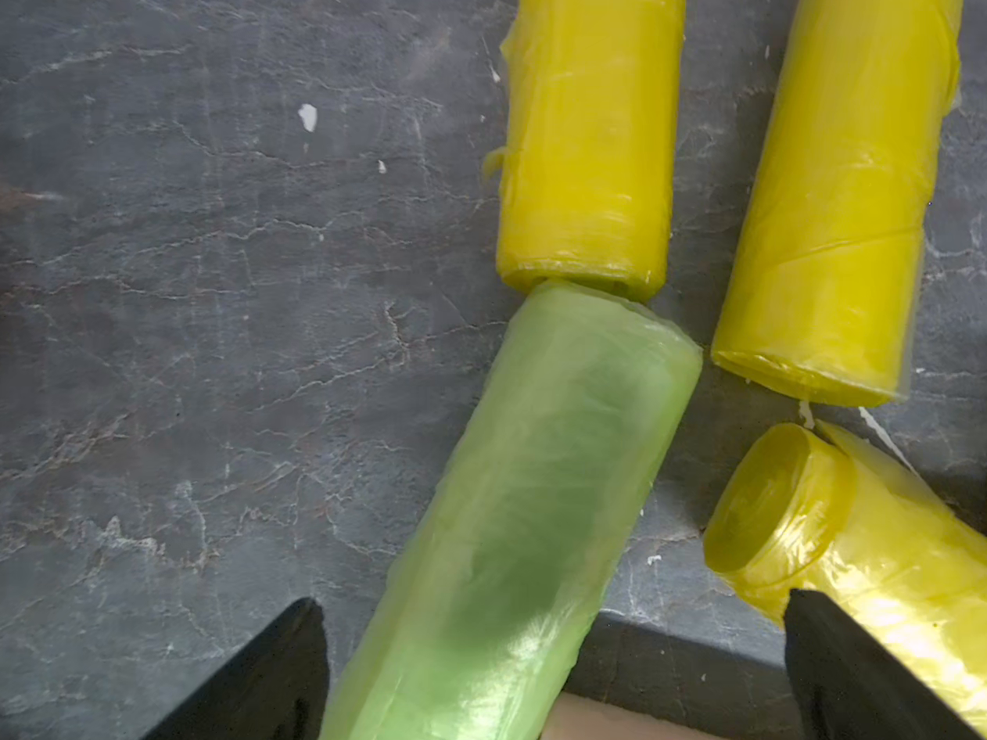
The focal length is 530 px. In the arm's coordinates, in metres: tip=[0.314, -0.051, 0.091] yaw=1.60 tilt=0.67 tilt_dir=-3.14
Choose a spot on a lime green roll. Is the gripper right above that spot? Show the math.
Lime green roll: at (463, 659)
Going straight down, the gripper lands at: (556, 585)
Error right in the picture: about -0.022 m
Error up in the picture: about -0.016 m
Picture right, in the arm's axes = (cos(yaw), sin(yaw)) = (cos(1.60), sin(1.60)) = (-0.029, 1.000)
Picture up, in the arm's axes = (-sin(yaw), cos(yaw)) = (-1.000, -0.029)
Move = error right * picture right + error up * picture up = -0.022 * (-0.029, 1.000) + (-0.016) * (-1.000, -0.029) = (0.017, -0.022) m
Goal = tip + move = (0.314, -0.051) + (0.017, -0.022) = (0.331, -0.073) m
Distance to move = sqrt(0.017^2 + (-0.022)^2) = 0.028 m
Lined up (within 0.02 m)? 0.028 >= 0.02, so no
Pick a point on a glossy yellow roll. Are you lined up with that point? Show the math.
Glossy yellow roll: at (818, 310)
Going straight down, the gripper lands at: (556, 585)
Error right in the picture: about 0.071 m
Error up in the picture: about 0.064 m
Picture right, in the arm's axes = (cos(yaw), sin(yaw)) = (cos(1.60), sin(1.60)) = (-0.029, 1.000)
Picture up, in the arm's axes = (-sin(yaw), cos(yaw)) = (-1.000, -0.029)
Move = error right * picture right + error up * picture up = 0.071 * (-0.029, 1.000) + 0.064 * (-1.000, -0.029) = (-0.066, 0.069) m
Goal = tip + move = (0.314, -0.051) + (-0.066, 0.069) = (0.248, 0.018) m
Distance to move = sqrt((-0.066)^2 + 0.069^2) = 0.095 m
Lined up (within 0.02 m)? 0.095 >= 0.02, so no
